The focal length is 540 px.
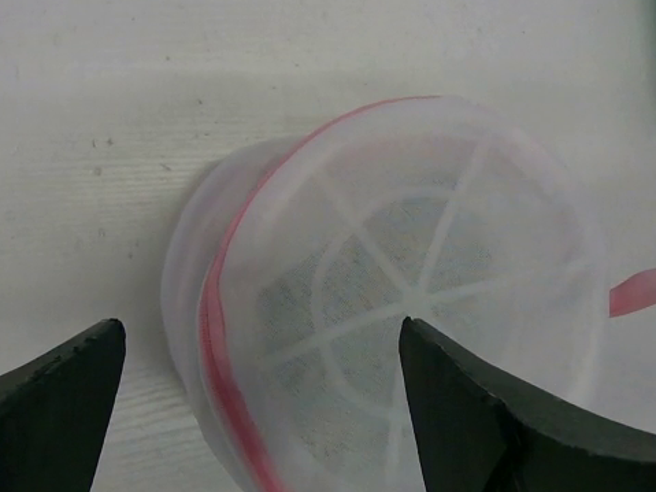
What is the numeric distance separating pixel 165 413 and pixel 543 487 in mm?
240

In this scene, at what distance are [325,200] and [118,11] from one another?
0.575 ft

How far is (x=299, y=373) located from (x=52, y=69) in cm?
19.5

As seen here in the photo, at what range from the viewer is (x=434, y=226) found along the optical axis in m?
0.193

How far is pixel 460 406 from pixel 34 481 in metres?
0.078

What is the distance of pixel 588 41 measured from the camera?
1.410 feet

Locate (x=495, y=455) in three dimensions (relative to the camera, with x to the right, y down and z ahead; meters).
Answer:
(0.026, 0.033, 0.086)

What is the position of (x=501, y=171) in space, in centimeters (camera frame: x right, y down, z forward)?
(6.4, -2.7, 20.1)

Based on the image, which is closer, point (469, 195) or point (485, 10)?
point (469, 195)

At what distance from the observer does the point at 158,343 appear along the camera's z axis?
0.274 meters

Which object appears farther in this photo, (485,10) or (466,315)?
(485,10)

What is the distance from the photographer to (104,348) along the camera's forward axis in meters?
0.127

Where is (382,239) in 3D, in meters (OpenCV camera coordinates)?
(0.019, -0.002, 0.185)

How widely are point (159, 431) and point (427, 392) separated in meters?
0.196

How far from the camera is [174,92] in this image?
27.8cm

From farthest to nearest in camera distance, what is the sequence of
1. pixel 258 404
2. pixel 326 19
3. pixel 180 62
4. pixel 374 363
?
pixel 326 19
pixel 180 62
pixel 374 363
pixel 258 404

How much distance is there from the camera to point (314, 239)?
174mm

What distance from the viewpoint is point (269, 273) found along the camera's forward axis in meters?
0.168

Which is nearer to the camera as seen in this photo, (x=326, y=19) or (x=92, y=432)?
(x=92, y=432)

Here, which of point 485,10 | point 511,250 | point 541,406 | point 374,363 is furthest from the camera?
point 485,10

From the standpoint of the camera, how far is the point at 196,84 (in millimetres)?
284

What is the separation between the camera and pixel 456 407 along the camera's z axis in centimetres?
10.5
